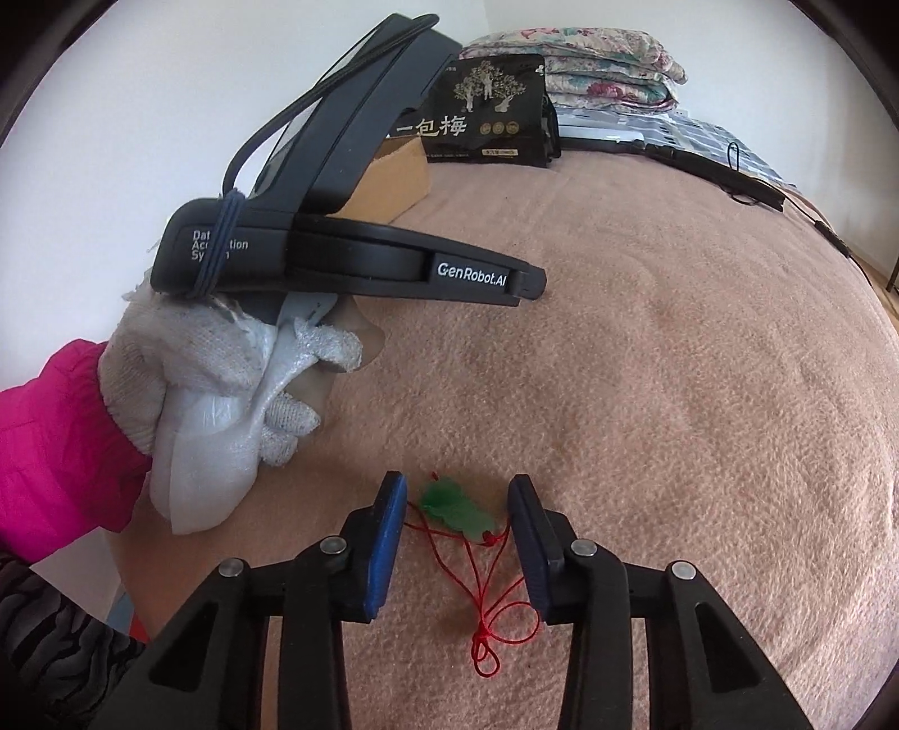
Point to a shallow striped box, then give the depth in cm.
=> No shallow striped box in view, so I can't say.
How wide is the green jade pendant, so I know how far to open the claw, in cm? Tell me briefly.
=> The span of the green jade pendant from edge to edge is 1.5 cm.
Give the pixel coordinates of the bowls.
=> This photo doesn't show any bowls.
